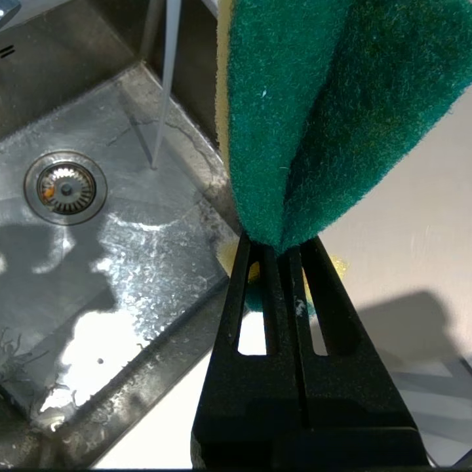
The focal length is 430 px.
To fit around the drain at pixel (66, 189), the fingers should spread 11.4cm.
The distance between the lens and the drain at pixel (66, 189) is 63.0cm.
